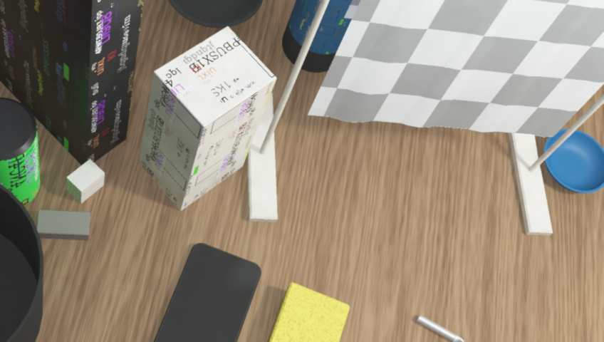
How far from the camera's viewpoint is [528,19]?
77.2cm

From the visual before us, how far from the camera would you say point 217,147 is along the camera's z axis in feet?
2.833

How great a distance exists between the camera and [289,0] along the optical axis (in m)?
1.107

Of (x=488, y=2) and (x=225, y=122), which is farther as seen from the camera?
(x=225, y=122)

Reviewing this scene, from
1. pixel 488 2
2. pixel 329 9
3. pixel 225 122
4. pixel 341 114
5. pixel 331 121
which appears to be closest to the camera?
pixel 488 2

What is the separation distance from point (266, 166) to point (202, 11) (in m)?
0.220

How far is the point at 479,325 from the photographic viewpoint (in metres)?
0.968

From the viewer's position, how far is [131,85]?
0.869 meters

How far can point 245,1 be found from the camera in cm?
107.8

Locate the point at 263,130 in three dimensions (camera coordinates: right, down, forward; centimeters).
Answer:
(-4.4, -4.6, 100.0)

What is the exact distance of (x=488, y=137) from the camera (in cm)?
108.4

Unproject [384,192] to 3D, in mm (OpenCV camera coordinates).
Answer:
(94, 24, 1015)

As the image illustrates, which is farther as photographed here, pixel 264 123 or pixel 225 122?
pixel 264 123

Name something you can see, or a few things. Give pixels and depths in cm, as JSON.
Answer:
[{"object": "bowl", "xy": [576, 162], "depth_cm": 109.3}, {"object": "block", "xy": [63, 224], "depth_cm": 89.3}, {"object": "box", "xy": [204, 116], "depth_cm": 78.9}]

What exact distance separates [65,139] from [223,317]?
24.9 centimetres

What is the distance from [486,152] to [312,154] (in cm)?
22.0

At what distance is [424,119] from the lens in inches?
35.84

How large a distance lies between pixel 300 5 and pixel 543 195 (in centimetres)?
36.2
